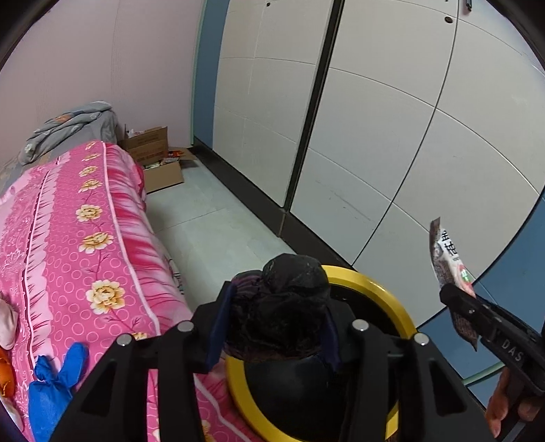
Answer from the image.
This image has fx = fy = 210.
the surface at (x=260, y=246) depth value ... 41 inches
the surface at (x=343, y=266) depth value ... 32 inches
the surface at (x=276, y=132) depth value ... 33 inches
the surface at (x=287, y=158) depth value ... 34 inches
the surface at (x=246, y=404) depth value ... 6 inches
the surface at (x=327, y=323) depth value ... 3 inches
